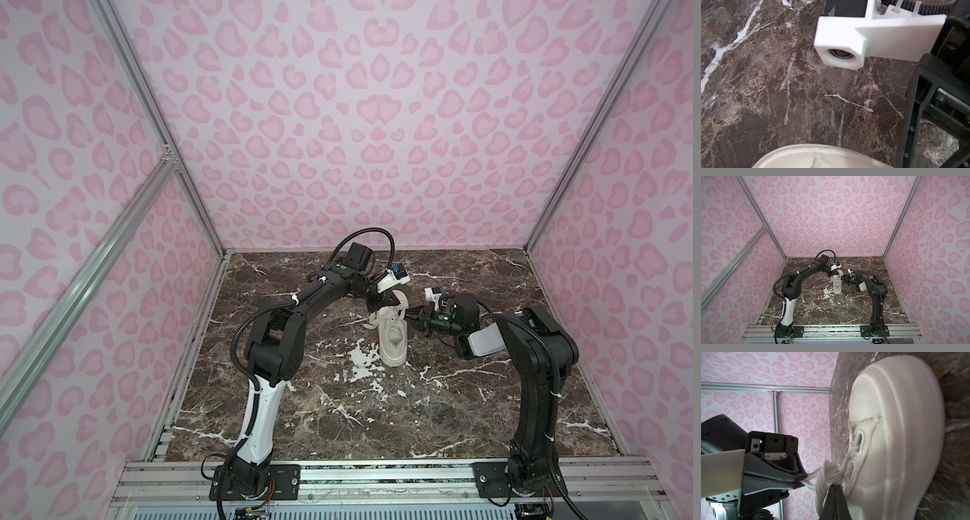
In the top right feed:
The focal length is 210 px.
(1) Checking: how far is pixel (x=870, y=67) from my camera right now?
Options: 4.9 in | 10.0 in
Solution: 10.0 in
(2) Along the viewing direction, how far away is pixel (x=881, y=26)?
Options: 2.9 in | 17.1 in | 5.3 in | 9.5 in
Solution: 5.3 in
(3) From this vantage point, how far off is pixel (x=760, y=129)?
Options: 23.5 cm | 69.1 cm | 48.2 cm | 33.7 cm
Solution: 23.5 cm
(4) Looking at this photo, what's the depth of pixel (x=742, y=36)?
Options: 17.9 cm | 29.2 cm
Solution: 29.2 cm
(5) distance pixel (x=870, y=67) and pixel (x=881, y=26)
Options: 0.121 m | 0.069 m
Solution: 0.121 m
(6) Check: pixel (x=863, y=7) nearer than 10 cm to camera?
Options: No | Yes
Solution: No
